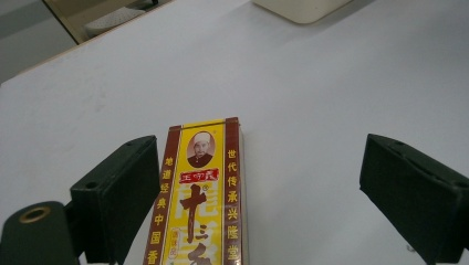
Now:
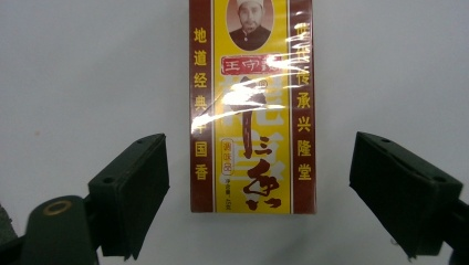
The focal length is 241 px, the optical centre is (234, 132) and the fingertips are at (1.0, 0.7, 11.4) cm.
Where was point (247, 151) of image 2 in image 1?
[189, 237]
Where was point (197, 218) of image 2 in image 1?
out of view
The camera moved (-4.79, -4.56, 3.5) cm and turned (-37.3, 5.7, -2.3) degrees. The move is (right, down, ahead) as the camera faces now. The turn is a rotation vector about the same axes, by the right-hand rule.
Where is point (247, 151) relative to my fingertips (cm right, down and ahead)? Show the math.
In image 1: (189, 237)
Lens distortion: small
With the camera's turn undone = (189, 237) rotated by (37.3, -5.7, 2.3) degrees = (165, 71)
Disparity in x = 165 - 247 = -82 px
Pixels from centre = 165 - 234 = -69 px
Depth = (focal length · move right - pixels from centre · move ahead) / disparity = (241 · (-4.79) - (-69) · 3.5) / (-82) = (-1154.39 - (-241.5)) / (-82) = -912.89 / (-82) = 11.1 cm
Right of the camera = (x - centre x) · depth / focal length = (247 - 234) · 11.1 / 241 = 0.6 cm
Down from the camera = (y - centre y) · depth / focal length = (151 - 132) · 11.1 / 241 = 0.9 cm
Offset = (right, down, depth) - fingertips = (0.6, 0.9, 11.1) - (1.0, 0.7, 11.4) = (-0.4, 0.2, -0.3) cm
Between the fingers? yes
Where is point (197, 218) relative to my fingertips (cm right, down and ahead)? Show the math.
In image 1: out of view, so can't triangulate
Depth by eye ≈ 13.8 cm
Right of the camera = (x - centre x) · depth / focal length = (197 - 234) · 13.8 / 241 = -2.1 cm
Down from the camera = (y - centre y) · depth / focal length = (218 - 132) · 13.8 / 241 = 4.9 cm
Offset = (right, down, depth) - fingertips = (-2.1, 4.9, 13.8) - (1.0, 0.7, 11.4) = (-3.1, 4.2, 2.4) cm
Between the fingers? no
